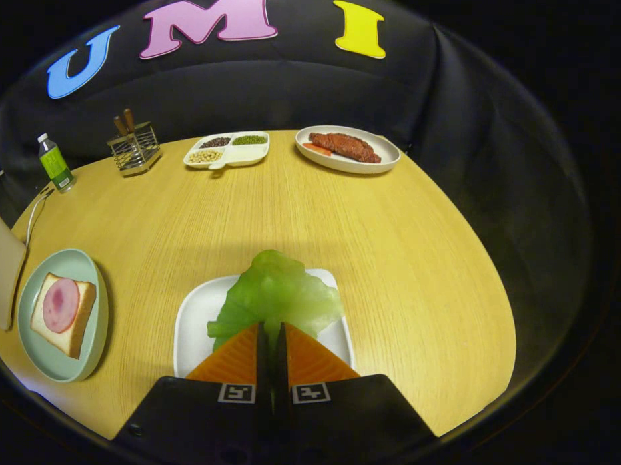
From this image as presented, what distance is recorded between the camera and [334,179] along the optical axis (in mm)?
339

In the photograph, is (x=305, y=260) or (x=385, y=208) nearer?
(x=305, y=260)

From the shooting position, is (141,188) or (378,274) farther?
(141,188)

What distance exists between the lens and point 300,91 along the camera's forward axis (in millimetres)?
458

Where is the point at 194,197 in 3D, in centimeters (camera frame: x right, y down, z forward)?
(-16.5, -6.0, 28.0)

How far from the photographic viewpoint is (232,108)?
455mm

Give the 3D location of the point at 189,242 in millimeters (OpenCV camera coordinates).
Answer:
(-135, 12, 218)

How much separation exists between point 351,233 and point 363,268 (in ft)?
0.181

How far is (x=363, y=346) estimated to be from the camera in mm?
153

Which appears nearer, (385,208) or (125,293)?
(125,293)

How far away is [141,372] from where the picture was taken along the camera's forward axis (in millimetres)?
103

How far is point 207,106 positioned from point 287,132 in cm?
22.6

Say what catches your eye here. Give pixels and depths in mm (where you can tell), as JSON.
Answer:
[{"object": "greens", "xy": [275, 296]}, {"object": "white tray", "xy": [192, 320], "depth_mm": 150}]

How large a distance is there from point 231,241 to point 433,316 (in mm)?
231

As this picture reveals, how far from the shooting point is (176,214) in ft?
0.821

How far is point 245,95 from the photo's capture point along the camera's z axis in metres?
0.435

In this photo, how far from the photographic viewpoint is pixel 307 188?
312mm

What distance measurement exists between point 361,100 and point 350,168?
37.3 centimetres
